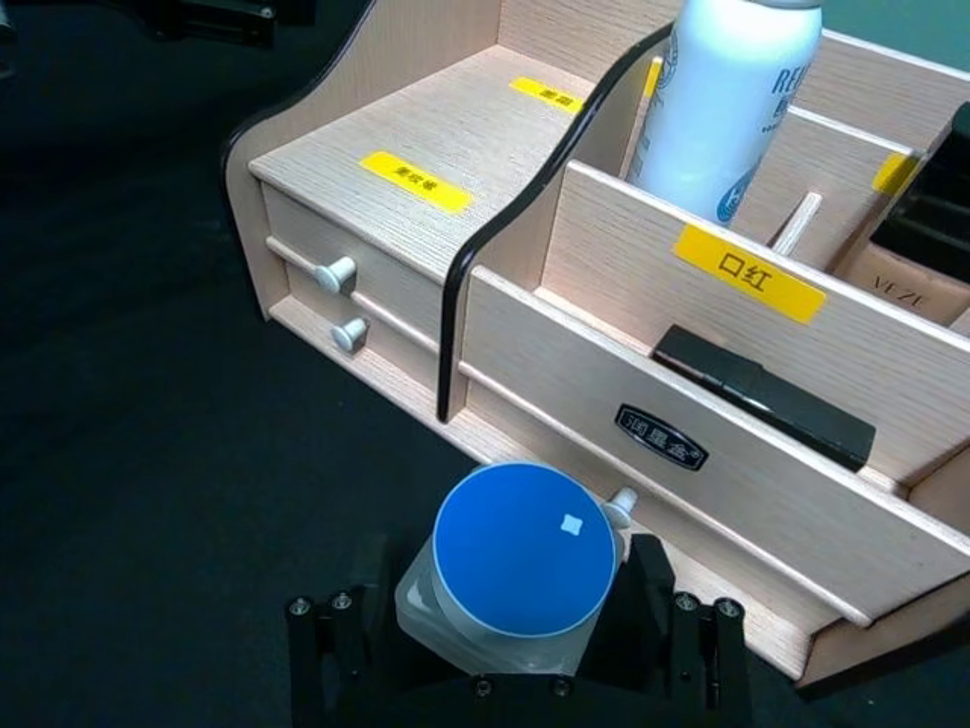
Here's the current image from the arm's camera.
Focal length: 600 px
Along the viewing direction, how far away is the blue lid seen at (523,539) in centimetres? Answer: Depth: 17.6 cm.
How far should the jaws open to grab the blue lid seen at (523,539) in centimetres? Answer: I'd estimate 5.1 cm.
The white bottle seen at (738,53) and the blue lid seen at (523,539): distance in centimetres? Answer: Best guess: 15.6 cm.
